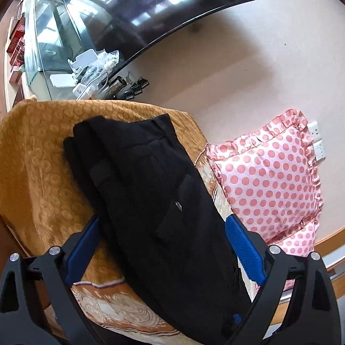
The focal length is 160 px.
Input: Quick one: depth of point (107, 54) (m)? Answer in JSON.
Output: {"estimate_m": 0.433}
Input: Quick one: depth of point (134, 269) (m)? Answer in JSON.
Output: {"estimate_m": 0.104}
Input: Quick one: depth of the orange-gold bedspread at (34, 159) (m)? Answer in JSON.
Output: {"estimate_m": 0.087}
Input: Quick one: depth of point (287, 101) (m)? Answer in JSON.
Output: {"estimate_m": 0.494}
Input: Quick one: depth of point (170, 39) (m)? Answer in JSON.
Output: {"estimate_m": 0.549}
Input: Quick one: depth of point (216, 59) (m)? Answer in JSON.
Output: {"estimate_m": 0.535}
